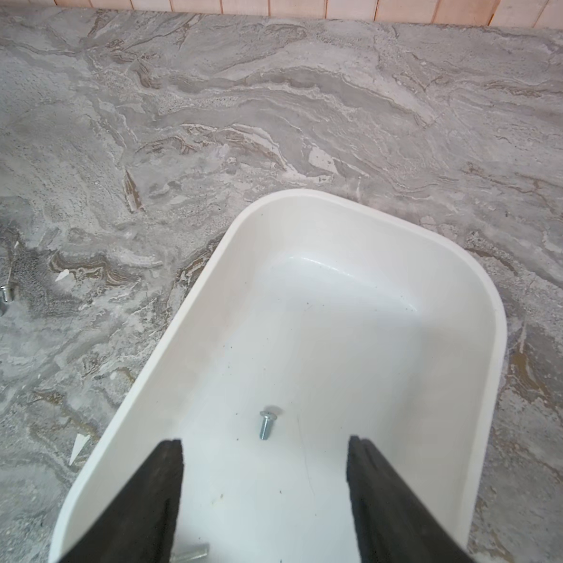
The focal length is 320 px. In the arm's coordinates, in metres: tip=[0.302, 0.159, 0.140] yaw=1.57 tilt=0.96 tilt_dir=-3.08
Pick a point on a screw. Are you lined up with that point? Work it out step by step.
Screw: pixel (268, 415)
Going straight down, the gripper lands at: (287, 455)
Error right in the picture: about -0.013 m
Error up in the picture: about 0.023 m
Picture right, in the arm's axes = (cos(yaw), sin(yaw)) = (cos(1.57), sin(1.57)) = (0.001, 1.000)
Picture up, in the arm's axes = (-sin(yaw), cos(yaw)) = (-1.000, 0.001)
Move = error right * picture right + error up * picture up = -0.013 * (0.001, 1.000) + 0.023 * (-1.000, 0.001) = (-0.023, -0.013) m
Target = tip + move = (0.302, 0.159) + (-0.023, -0.013) = (0.279, 0.146) m
Length of the move = sqrt((-0.023)^2 + (-0.013)^2) = 0.026 m
Lined up (within 0.02 m)? 0.026 >= 0.02, so no
